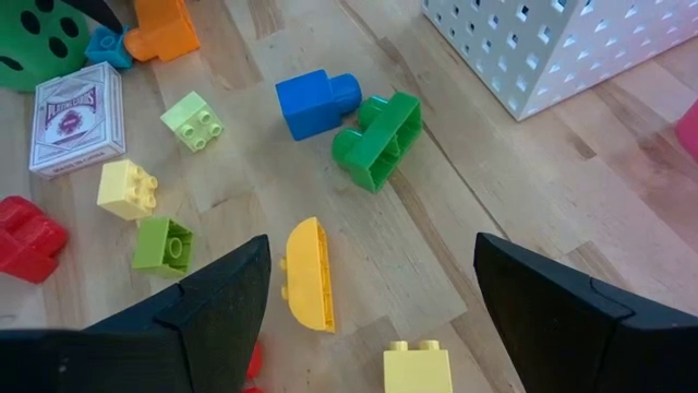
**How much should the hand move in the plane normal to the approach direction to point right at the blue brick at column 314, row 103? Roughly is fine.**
Left by 0.03 meters and up by 0.03 meters.

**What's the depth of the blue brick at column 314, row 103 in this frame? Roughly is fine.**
0.25 meters.

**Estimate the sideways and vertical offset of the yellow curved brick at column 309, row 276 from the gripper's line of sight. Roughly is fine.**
Left by 0.03 meters and down by 0.06 meters.

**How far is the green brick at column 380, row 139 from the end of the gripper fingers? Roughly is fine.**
0.13 meters.

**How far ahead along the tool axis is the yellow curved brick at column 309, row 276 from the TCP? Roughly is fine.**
0.07 meters.

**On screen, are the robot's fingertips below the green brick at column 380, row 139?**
Yes.

